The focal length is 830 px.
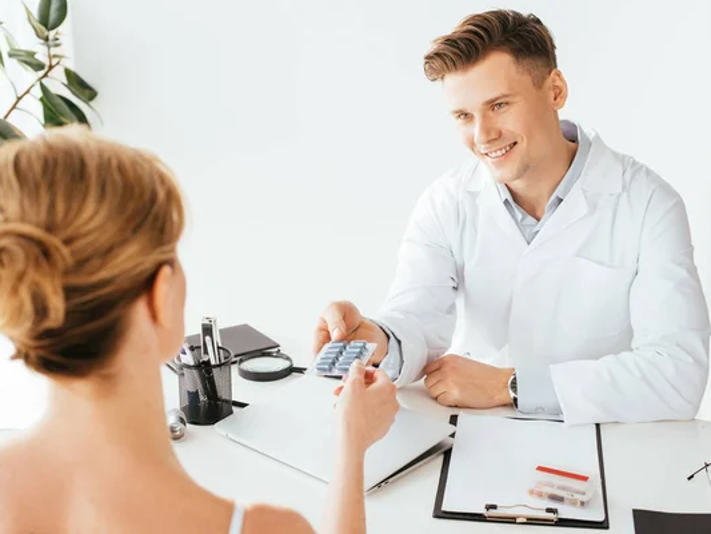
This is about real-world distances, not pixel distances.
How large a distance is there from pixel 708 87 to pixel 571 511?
1643 mm

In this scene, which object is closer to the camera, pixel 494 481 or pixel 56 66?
pixel 494 481

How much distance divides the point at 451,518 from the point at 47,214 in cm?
69

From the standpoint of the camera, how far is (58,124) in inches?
96.4

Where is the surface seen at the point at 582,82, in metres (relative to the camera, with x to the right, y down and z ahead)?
(0.66, -0.54, 2.41)

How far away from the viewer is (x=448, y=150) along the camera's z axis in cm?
258

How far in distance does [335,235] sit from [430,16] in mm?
758

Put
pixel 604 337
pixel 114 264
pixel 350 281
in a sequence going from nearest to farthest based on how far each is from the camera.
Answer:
1. pixel 114 264
2. pixel 604 337
3. pixel 350 281

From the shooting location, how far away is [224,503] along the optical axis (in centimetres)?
76

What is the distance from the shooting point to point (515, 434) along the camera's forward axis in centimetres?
132

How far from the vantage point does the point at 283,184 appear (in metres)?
2.76

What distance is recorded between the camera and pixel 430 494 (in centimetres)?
116

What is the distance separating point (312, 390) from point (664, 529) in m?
0.63

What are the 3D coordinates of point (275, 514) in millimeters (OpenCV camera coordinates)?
(-74, 229, 773)

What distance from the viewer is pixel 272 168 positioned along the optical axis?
2756mm

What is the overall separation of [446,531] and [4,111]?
191 centimetres

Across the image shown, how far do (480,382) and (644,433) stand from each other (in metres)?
0.28

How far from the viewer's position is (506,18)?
1.77 meters

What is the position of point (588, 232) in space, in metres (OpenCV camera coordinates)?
(0.49, -0.07, 1.74)

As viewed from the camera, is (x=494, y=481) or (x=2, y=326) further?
(x=494, y=481)

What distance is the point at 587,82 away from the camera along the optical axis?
241 cm

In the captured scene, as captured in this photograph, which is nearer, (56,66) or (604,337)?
(604,337)

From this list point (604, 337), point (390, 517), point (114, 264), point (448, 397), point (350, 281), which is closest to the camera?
point (114, 264)
